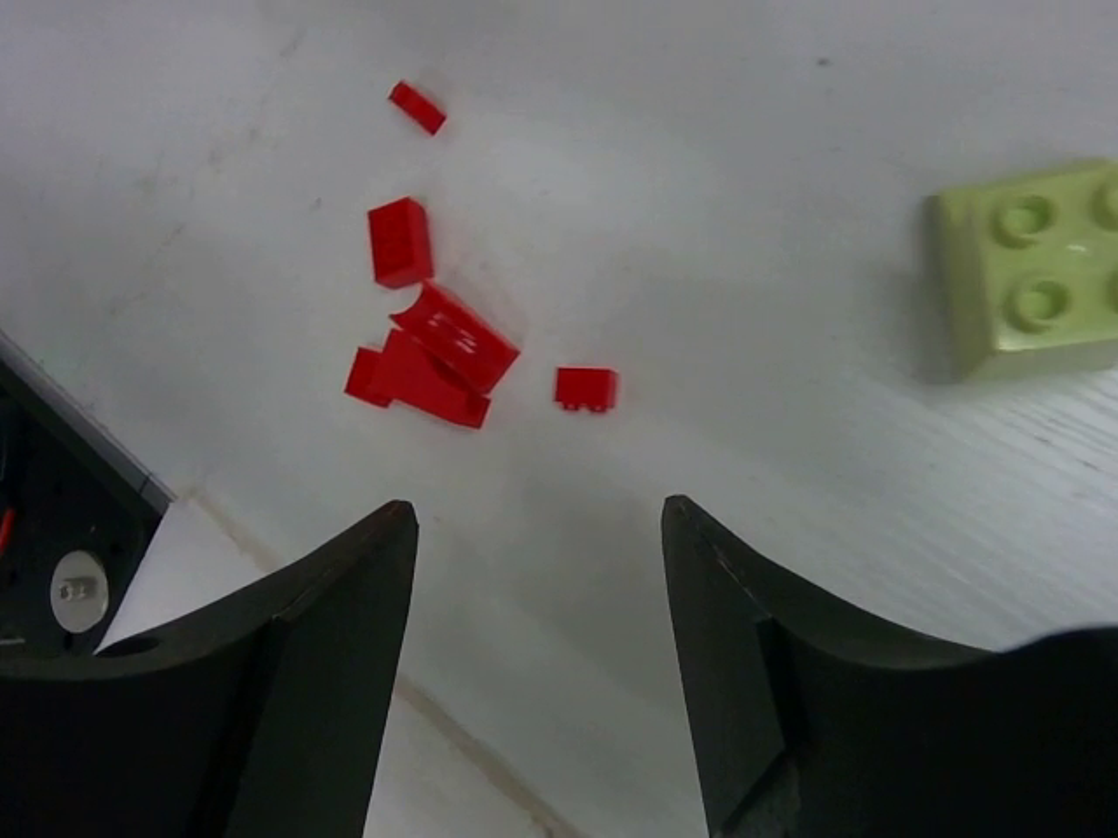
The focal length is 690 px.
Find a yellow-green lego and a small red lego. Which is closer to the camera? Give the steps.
Yellow-green lego: pixel (1031, 240), depth ≈ 12.1 cm
Small red lego: pixel (587, 388), depth ≈ 18.6 cm
Compare the depths: 12.1 < 18.6
Closer: yellow-green lego
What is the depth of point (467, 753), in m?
0.19
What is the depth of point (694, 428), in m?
0.18
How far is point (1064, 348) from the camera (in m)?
0.12
